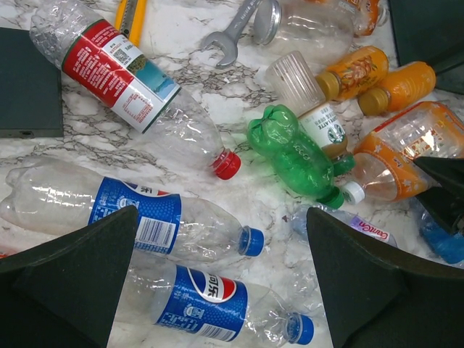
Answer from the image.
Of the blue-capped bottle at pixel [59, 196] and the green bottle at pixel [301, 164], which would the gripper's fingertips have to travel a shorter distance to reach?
the blue-capped bottle
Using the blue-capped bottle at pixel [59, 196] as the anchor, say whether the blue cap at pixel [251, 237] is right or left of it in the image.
right
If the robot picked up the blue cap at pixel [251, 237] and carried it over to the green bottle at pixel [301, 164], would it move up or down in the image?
up
